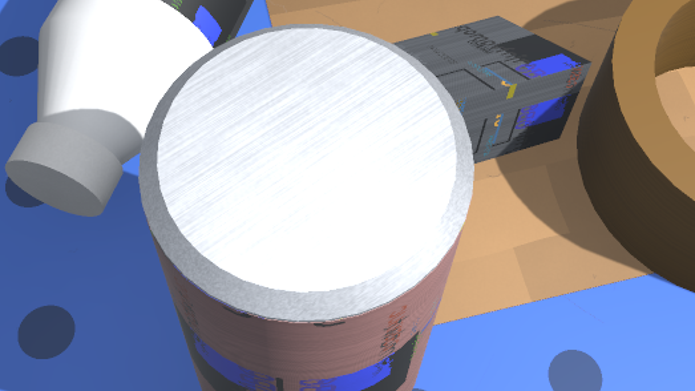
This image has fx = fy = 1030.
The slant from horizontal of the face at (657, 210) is 90 degrees.
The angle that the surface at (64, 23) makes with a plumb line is 51 degrees.
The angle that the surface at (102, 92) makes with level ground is 31 degrees.
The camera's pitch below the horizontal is 64 degrees.
